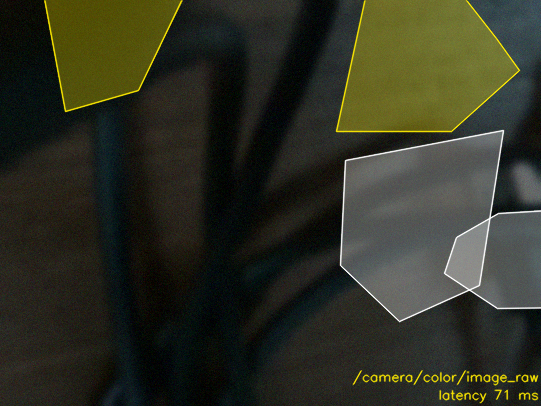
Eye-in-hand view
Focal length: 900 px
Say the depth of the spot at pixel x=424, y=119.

It's 13.9cm away.

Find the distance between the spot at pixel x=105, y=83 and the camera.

About 11.8cm from the camera.

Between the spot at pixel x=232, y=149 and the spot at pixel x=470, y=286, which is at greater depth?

Farther: the spot at pixel x=470, y=286

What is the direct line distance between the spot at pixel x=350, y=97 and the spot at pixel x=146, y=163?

Around 3.2cm, point to point.

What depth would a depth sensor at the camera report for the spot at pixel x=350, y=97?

13.3cm from the camera.

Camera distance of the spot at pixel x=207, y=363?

Approximately 13.6cm.

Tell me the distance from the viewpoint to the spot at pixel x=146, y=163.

Maybe 12.4cm.

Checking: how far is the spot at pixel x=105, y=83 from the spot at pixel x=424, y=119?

Best guess: 5.1cm.

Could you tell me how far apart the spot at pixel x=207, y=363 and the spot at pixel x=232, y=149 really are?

approx 3.3cm

